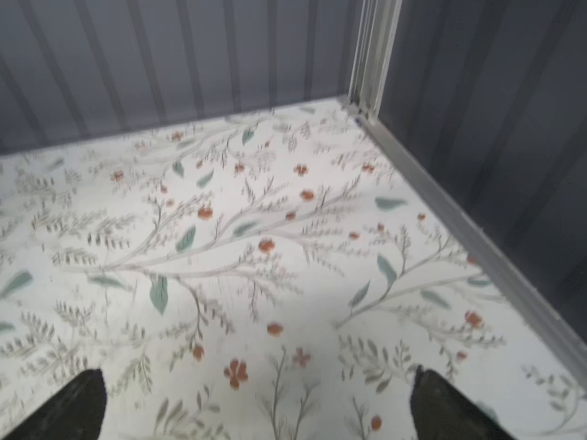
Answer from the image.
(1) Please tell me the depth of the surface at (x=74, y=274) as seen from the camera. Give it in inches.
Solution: 10.2 in
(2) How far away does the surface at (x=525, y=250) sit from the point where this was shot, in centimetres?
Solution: 32.5 cm
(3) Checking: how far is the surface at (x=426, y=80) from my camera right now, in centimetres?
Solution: 40.0 cm
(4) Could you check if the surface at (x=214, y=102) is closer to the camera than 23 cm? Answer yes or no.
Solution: No
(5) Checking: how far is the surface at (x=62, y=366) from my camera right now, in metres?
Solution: 0.210 m
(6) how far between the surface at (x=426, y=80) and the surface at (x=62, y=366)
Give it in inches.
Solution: 17.9 in
